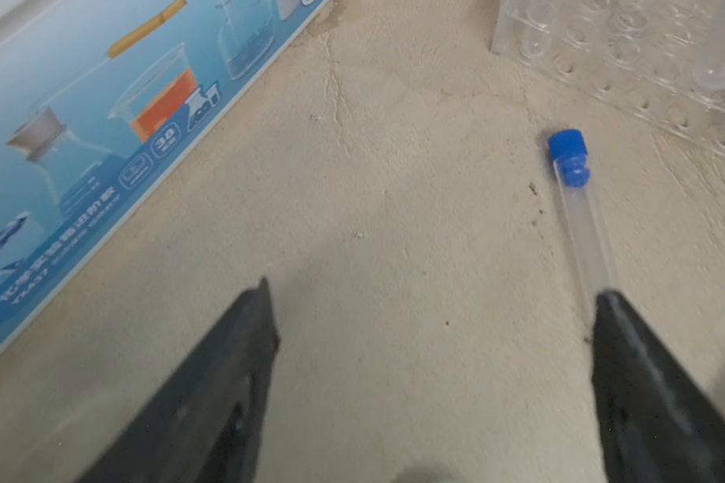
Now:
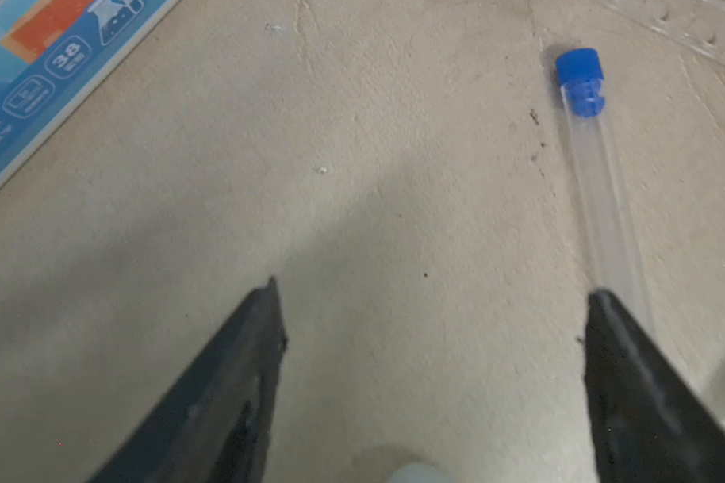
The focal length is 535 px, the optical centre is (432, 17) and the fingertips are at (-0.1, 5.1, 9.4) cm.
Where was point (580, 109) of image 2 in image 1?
[569, 181]
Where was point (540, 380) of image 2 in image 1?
[547, 413]
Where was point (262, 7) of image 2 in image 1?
[307, 101]
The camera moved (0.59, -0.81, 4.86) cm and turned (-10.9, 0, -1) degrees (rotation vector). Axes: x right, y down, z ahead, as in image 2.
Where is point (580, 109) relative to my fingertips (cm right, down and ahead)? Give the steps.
In image 1: (569, 181)
Lens distortion: small, but non-square pixels can throw off triangulation
Estimated depth ≈ 18.6 cm
Right of the camera ≈ 5.2 cm
Down from the camera ≈ 3.0 cm
Offset = (right, down, depth) - fingertips = (5.2, 3.0, 18.6) - (-0.1, 5.1, 9.4) = (5.3, -2.1, 9.2) cm
Would the fingertips close on that exact spot? no
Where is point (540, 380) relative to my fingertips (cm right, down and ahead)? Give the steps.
In image 1: (547, 413)
Lens distortion: small
With the camera's turn undone = (547, 413) rotated by (10.9, 0, 1) degrees = (529, 275)
Parallax in y = 275 - 380 = -105 px
Pixels from centre = 275 - 17 = 258 px
Depth = (focal length × move down - pixels from centre × move ahead) / parallax = (535 × (-0.81) - 258 × 4.86) / (-105) = (-433.35 - 1253.88) / (-105) = -1687.23 / (-105) = 16.1 cm
Right of the camera ≈ 3.3 cm
Down from the camera ≈ 10.3 cm
Offset = (right, down, depth) - fingertips = (3.3, 10.3, 16.1) - (-0.1, 5.1, 9.4) = (3.4, 5.2, 6.7) cm
Would the fingertips close on that exact spot? no
